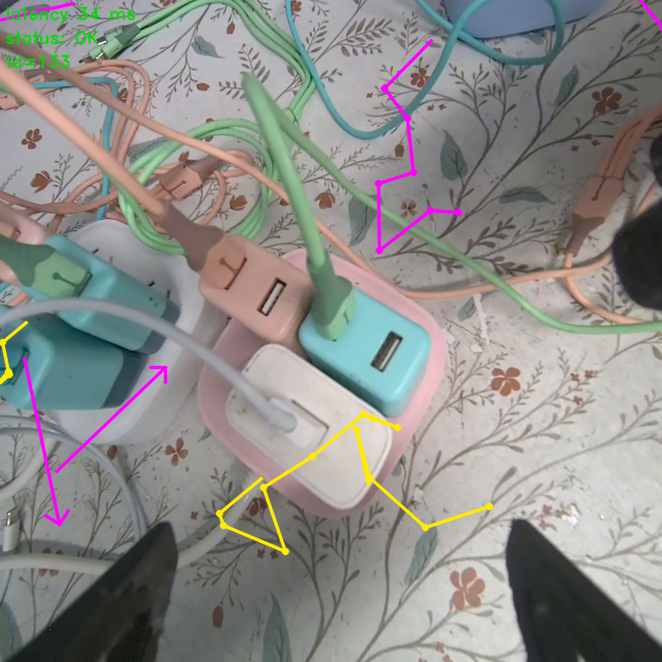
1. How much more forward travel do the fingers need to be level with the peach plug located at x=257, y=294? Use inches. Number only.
2.3
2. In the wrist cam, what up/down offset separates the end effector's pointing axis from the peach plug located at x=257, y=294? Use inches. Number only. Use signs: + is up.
+1.6
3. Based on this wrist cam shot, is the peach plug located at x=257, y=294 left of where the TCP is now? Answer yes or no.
yes
